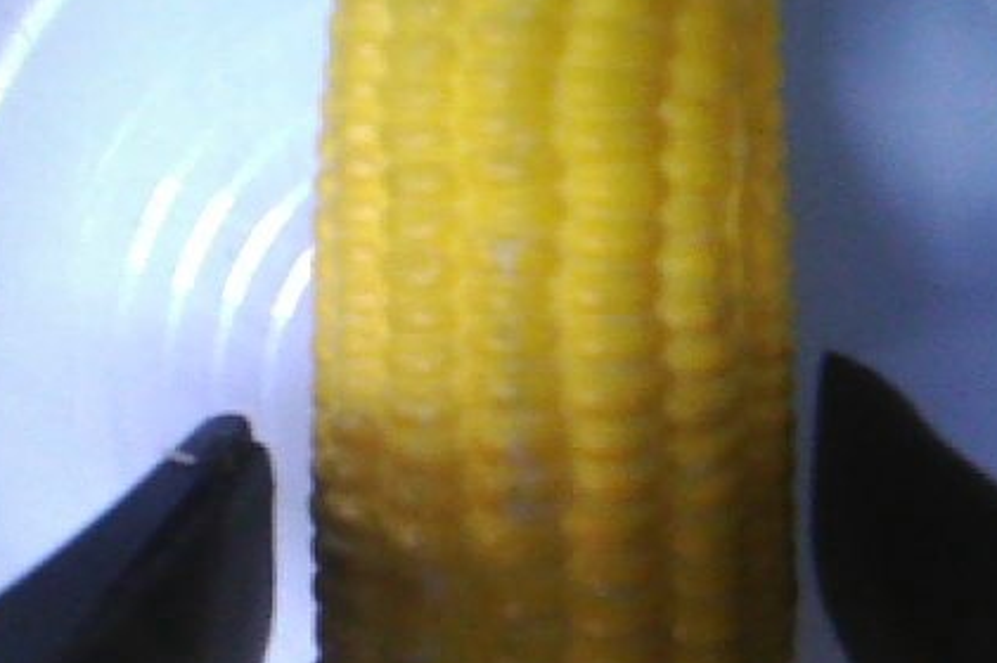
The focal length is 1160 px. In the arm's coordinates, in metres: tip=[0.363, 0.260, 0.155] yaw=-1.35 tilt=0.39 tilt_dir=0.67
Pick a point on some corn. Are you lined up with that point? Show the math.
Corn: at (552, 413)
Going straight down, the gripper lands at: (557, 493)
Error right in the image ~ 0.004 m
Error up in the image ~ 0.012 m
Image right, in the arm's axes = (cos(yaw), sin(yaw)) = (cos(-1.35), sin(-1.35)) = (0.219, -0.976)
Image up, in the arm's axes = (-sin(yaw), cos(yaw)) = (0.976, 0.219)
Move = error right * image right + error up * image up = 0.004 * (0.219, -0.976) + 0.012 * (0.976, 0.219) = (0.013, -0.001) m
Goal = tip + move = (0.363, 0.260) + (0.013, -0.001) = (0.376, 0.259) m
Length of the move = sqrt(0.013**2 + (-0.001)**2) = 0.013 m
Lined up (within 0.02 m)? 0.013 < 0.02, so yes
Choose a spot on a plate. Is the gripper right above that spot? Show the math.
Plate: at (48, 81)
Going straight down, the gripper lands at: (557, 493)
Error right in the image ~ -0.069 m
Error up in the image ~ 0.045 m
Image right, in the arm's axes = (cos(yaw), sin(yaw)) = (cos(-1.35), sin(-1.35)) = (0.219, -0.976)
Image up, in the arm's axes = (-sin(yaw), cos(yaw)) = (0.976, 0.219)
Move = error right * image right + error up * image up = -0.069 * (0.219, -0.976) + 0.045 * (0.976, 0.219) = (0.029, 0.077) m
Goal = tip + move = (0.363, 0.260) + (0.029, 0.077) = (0.392, 0.337) m
Length of the move = sqrt(0.029**2 + 0.077**2) = 0.082 m
Lined up (within 0.02 m)? 0.082 >= 0.02, so no
